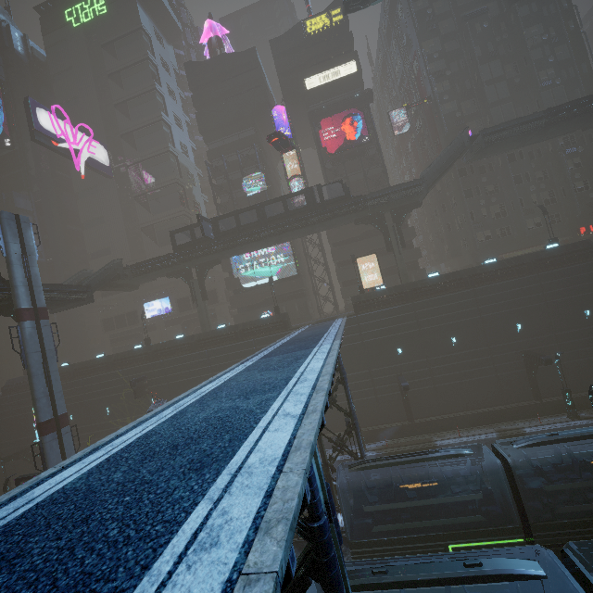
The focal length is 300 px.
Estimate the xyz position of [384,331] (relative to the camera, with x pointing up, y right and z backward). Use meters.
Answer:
(-3.71, 9.34, -31.62)

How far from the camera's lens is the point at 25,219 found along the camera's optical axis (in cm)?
2533

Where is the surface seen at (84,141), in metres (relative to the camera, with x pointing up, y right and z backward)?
(26.35, -35.95, -50.34)

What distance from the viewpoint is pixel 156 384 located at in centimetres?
3647

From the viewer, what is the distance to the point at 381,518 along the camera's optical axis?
53.6 feet

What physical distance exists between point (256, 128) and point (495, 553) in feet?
178

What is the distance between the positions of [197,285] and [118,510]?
37674 millimetres

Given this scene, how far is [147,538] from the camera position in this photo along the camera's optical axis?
109 inches

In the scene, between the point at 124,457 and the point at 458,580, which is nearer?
the point at 124,457

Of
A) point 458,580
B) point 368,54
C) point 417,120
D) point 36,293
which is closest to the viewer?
point 458,580

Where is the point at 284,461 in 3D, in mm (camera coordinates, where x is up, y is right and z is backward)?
(-2026, -142, -3633)

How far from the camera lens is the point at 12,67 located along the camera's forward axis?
196 ft

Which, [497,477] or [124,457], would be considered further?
[497,477]

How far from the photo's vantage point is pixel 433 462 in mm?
23016

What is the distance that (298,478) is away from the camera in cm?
312

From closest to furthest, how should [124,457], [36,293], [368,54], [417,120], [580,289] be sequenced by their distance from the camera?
[124,457] < [36,293] < [580,289] < [417,120] < [368,54]

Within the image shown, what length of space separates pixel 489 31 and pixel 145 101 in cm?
5582

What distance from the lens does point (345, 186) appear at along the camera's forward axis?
1308 inches

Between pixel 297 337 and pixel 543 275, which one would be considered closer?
pixel 297 337

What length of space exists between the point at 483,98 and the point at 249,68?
3466 cm

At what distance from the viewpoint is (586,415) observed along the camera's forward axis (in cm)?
2434

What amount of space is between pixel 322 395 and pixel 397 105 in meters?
65.7

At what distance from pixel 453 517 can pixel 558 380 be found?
21893 millimetres
